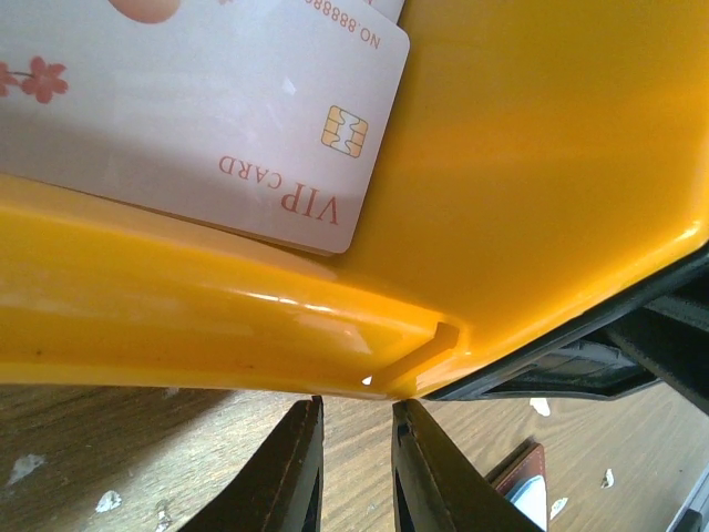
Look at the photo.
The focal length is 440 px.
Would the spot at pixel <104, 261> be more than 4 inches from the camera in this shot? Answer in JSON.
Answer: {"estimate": false}
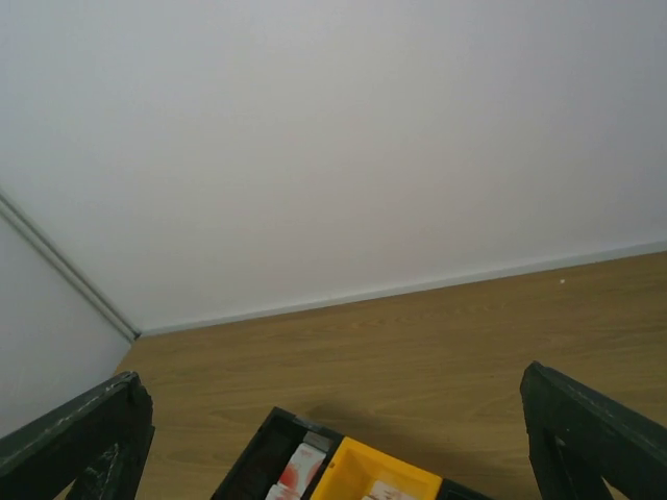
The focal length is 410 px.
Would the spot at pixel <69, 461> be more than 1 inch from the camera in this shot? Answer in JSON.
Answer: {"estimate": true}
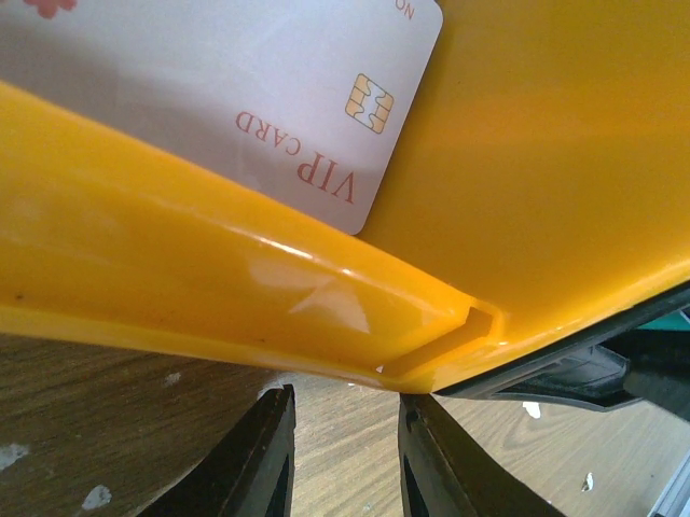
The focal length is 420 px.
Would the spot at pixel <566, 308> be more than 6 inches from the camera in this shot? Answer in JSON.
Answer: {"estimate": false}
